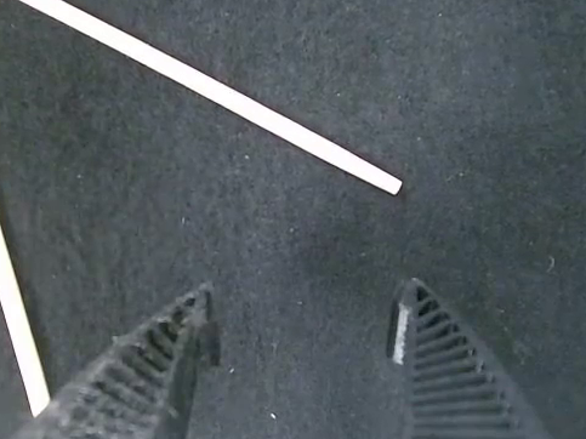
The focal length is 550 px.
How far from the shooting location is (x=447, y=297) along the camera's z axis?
0.572ft

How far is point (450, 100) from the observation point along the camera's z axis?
177 mm

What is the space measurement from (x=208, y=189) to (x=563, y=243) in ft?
0.365

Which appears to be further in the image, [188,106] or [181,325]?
[188,106]

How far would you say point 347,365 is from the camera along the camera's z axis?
17.2 cm

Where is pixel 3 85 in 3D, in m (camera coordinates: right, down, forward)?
(-0.091, -0.042, 0.170)

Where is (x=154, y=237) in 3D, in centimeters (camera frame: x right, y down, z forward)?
(-4.3, 0.6, 17.0)

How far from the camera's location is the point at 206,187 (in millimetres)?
172

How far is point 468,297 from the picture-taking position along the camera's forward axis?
6.87 inches

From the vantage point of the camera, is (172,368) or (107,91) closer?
(172,368)

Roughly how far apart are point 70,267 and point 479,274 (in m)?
0.127

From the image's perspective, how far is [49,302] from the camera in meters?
0.168

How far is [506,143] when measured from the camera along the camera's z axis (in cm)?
17.7

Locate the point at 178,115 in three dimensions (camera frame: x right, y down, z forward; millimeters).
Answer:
(-36, -33, 172)

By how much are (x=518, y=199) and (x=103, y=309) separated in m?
0.134

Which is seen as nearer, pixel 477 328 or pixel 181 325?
pixel 181 325

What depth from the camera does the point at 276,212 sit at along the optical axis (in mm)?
173

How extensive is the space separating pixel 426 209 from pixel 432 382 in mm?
83

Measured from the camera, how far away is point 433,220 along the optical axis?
17.5cm

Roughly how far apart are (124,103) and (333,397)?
0.113m
